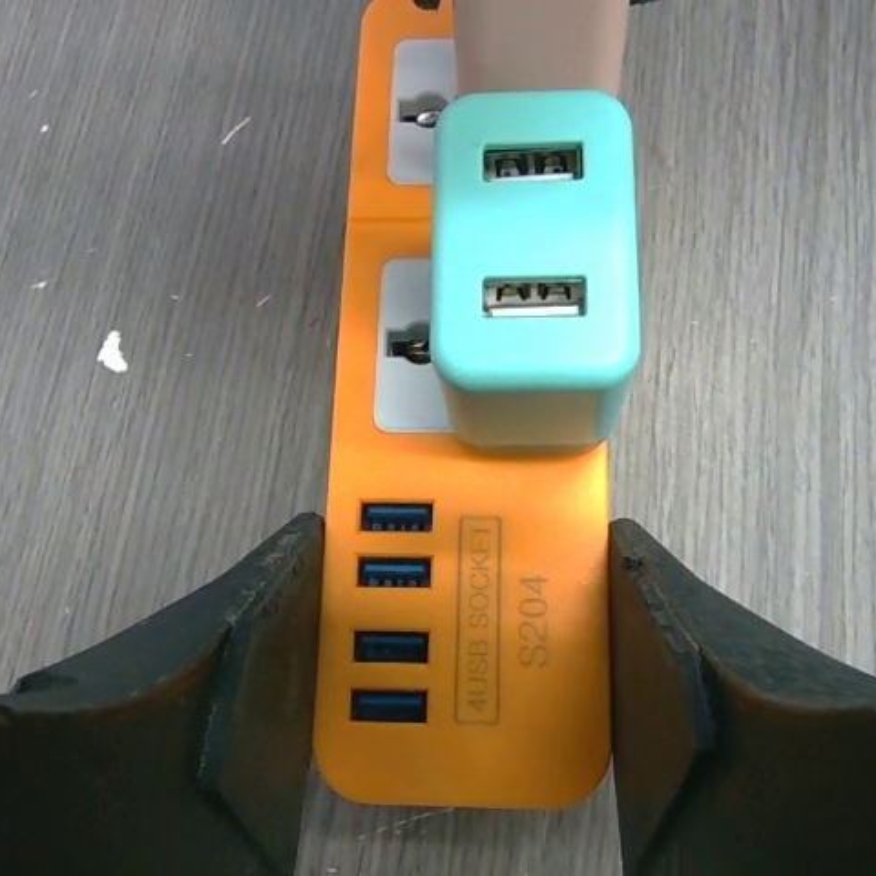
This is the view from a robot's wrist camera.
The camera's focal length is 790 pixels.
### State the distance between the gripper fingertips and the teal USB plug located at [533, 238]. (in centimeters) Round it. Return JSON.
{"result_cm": 7}

